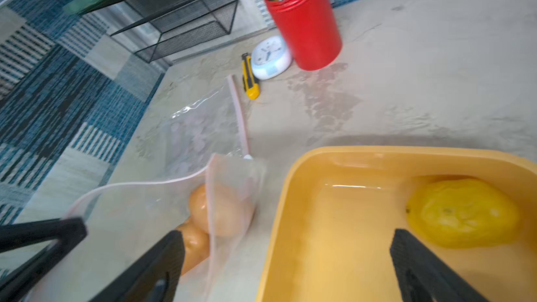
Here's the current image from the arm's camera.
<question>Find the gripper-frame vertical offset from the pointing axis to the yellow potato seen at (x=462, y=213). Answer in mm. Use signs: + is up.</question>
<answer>-74</answer>
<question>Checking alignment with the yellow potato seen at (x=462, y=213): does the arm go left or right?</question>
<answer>right</answer>
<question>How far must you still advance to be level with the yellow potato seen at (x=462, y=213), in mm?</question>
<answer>84</answer>
